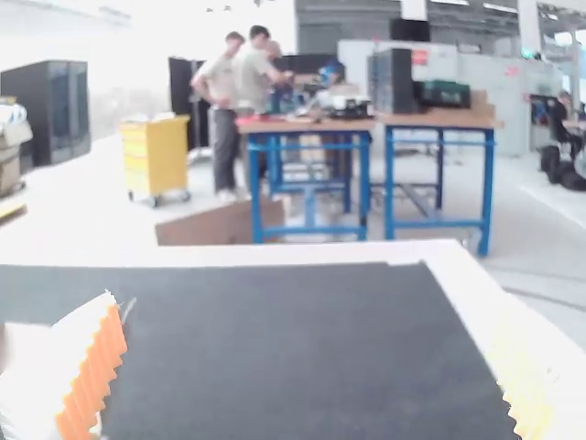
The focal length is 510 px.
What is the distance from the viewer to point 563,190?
5464mm

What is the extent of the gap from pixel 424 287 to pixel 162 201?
15.046 feet

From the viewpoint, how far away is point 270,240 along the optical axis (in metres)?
3.481

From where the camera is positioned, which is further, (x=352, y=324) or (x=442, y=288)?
(x=442, y=288)

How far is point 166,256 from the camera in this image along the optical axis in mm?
1113

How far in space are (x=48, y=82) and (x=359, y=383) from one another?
7.184 metres

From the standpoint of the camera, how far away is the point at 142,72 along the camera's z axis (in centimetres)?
857.9

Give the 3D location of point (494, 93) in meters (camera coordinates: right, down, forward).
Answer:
(3.088, -2.172, 7.193)

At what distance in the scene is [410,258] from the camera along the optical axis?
1.043 m

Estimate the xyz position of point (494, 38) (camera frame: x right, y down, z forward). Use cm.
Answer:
(389.4, -385.6, 868.9)

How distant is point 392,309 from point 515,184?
5642 millimetres

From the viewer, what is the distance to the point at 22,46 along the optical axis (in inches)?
229.09

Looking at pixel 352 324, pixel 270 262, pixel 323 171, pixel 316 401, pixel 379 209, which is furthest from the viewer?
pixel 323 171

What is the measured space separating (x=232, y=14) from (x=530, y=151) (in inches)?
232.18

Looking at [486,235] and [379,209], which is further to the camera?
[379,209]

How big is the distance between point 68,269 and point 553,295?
264.0 cm

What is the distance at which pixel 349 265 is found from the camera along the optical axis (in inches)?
39.94

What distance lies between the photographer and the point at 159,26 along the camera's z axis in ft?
28.195

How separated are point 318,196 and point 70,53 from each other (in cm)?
495.2

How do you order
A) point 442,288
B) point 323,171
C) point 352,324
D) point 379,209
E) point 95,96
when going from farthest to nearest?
point 95,96, point 323,171, point 379,209, point 442,288, point 352,324

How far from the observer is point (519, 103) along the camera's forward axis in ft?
23.742

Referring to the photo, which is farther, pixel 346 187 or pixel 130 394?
pixel 346 187

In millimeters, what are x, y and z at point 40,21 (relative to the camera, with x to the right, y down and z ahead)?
(-3978, -3217, 6080)
